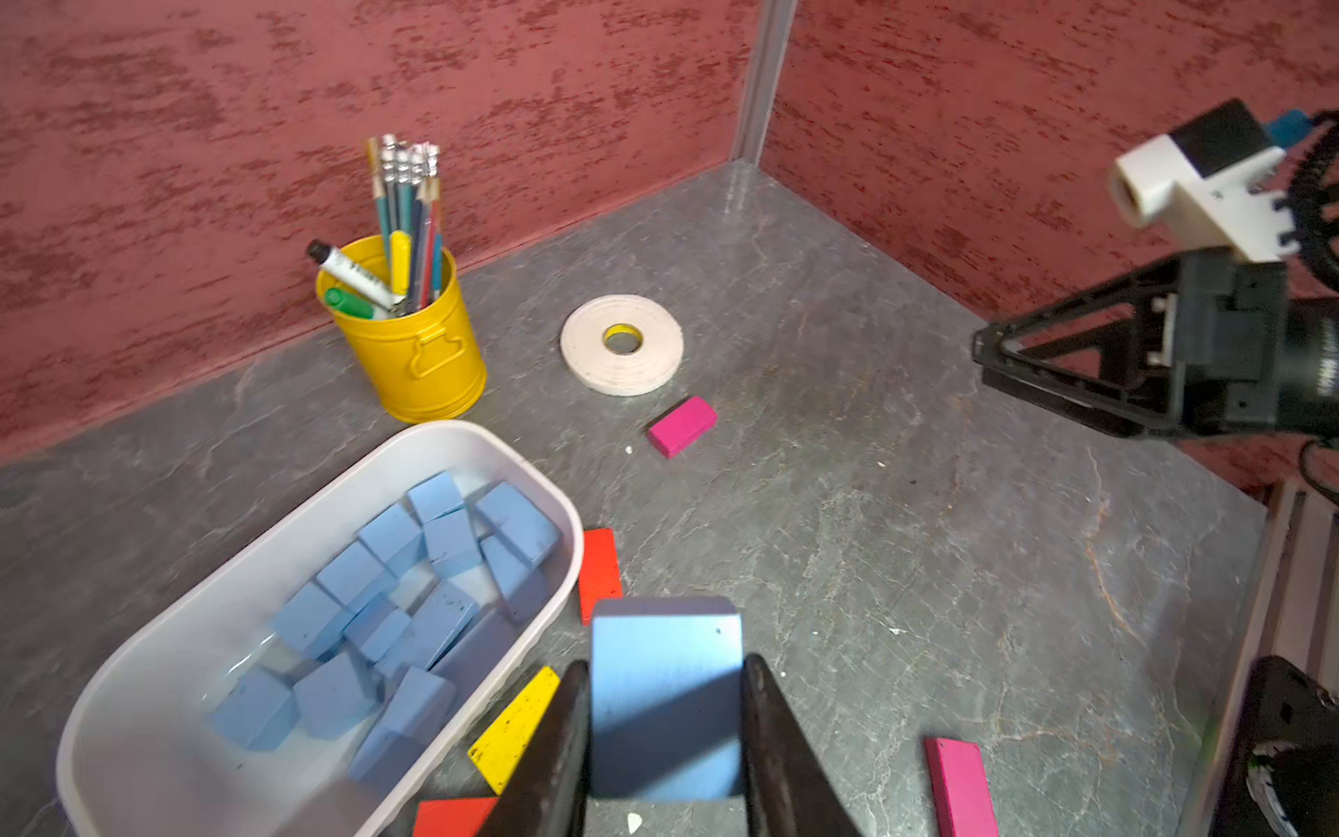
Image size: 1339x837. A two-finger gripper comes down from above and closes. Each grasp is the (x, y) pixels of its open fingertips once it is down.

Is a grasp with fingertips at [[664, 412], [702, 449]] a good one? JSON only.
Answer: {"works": true}

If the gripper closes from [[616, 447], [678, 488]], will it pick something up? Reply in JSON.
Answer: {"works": false, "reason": "misses"}

